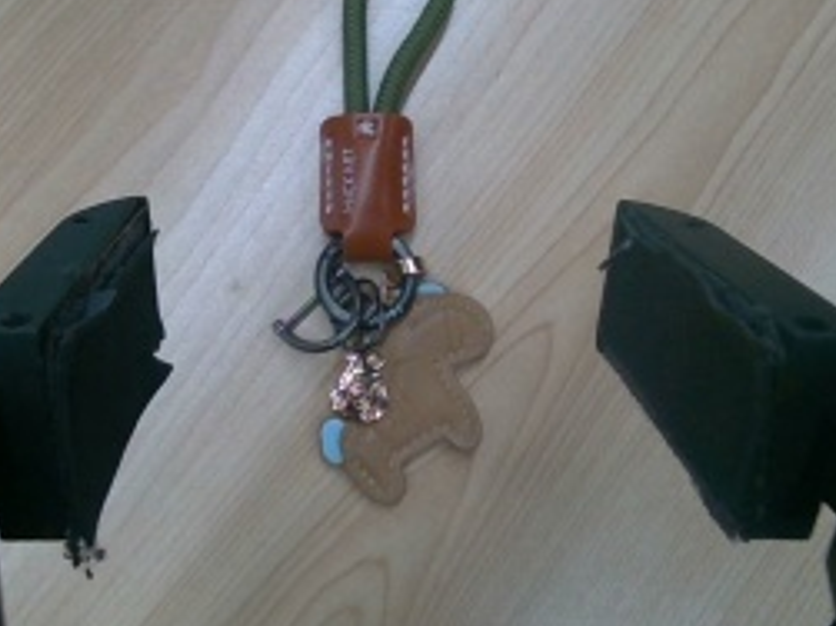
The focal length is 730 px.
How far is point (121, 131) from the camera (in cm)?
21.2
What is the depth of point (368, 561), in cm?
19.0
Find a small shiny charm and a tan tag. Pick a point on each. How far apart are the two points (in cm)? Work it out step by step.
Small shiny charm: at (358, 394), depth ≈ 19.4 cm
Tan tag: at (368, 138), depth ≈ 19.7 cm
Offset in the image plane ≈ 6.9 cm
Depth offset = 19.7 − 19.4 = 0.3 cm
Distance = √(offset in the image plane² + depth offset²) = √(6.9² + 0.3²) = 6.9 cm
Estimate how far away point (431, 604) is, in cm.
18.8
